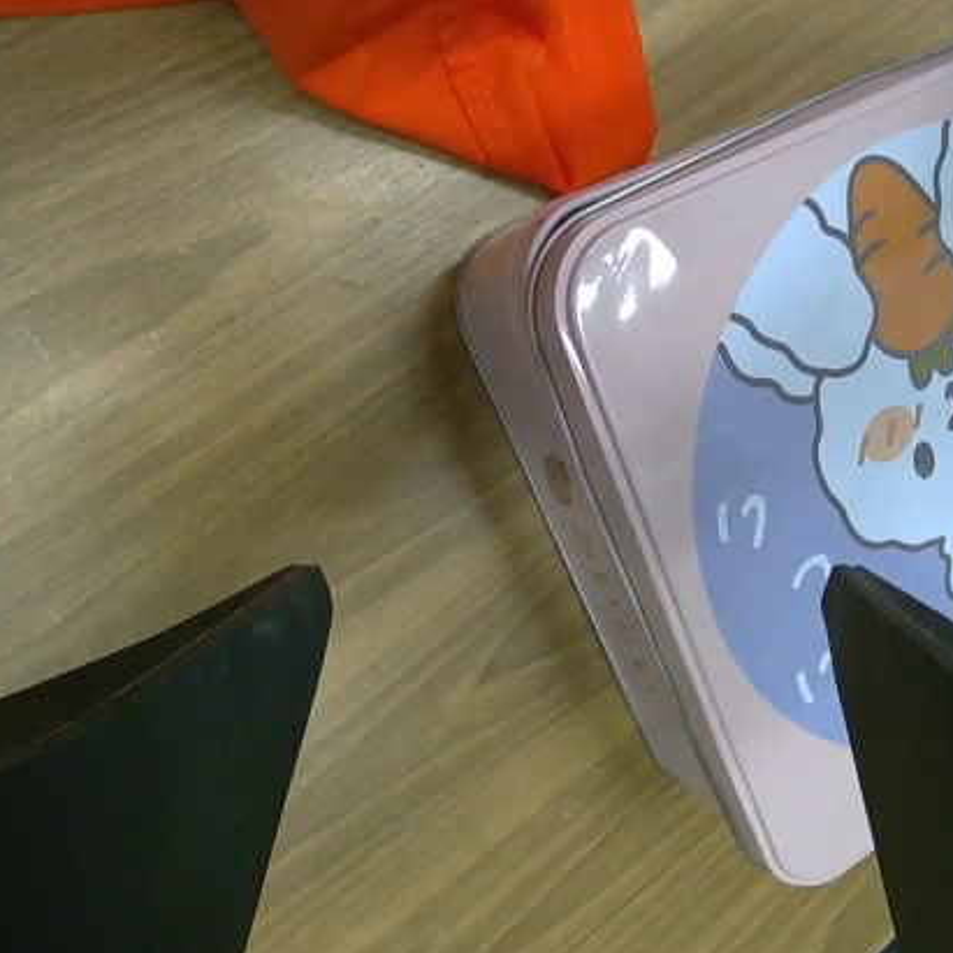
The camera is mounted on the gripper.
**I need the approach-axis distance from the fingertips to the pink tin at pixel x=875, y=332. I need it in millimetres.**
Roughly 79 mm ahead of the tips.

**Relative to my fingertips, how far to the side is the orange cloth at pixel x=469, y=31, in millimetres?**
Just about 27 mm left.

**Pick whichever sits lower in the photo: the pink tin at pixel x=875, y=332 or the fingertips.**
The fingertips are lower in the photo.

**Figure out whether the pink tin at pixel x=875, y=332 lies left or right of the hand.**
Confirmed: right.

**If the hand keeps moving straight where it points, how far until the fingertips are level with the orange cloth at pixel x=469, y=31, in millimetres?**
The orange cloth at pixel x=469, y=31 is 135 mm ahead.

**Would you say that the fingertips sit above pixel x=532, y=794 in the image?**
Yes.

